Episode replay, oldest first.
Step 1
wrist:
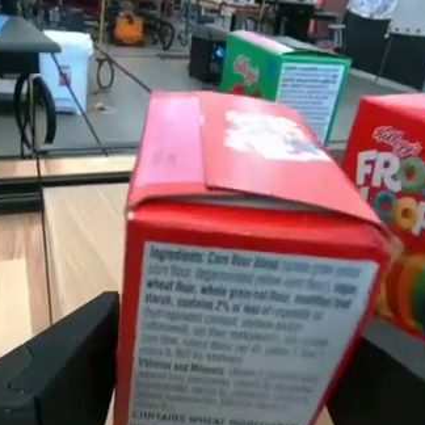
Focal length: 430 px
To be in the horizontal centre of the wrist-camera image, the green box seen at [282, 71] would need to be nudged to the left.
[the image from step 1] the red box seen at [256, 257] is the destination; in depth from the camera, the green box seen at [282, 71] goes closer
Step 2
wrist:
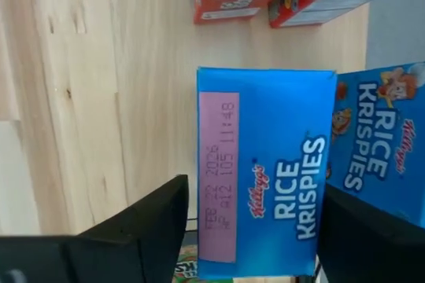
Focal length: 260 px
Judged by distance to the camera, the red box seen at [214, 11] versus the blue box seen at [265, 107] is farther.
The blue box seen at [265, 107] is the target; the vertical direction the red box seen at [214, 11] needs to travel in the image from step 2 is down.
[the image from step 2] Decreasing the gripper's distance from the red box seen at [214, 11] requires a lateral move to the left.
